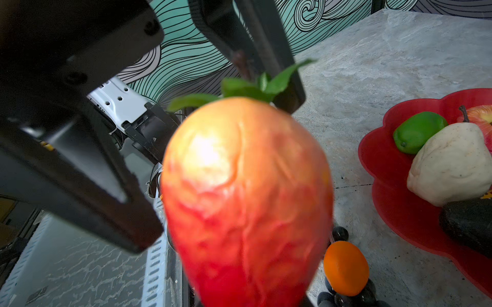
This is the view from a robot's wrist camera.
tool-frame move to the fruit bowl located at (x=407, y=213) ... 179 mm to the right, then 62 mm down, then 84 mm forward.
